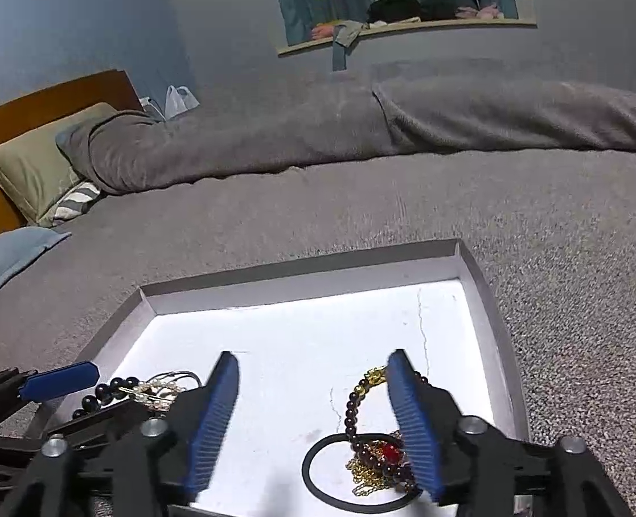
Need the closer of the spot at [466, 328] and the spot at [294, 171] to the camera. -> spot at [466, 328]
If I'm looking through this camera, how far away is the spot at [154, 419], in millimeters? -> 73
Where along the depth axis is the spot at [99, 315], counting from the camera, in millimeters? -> 352
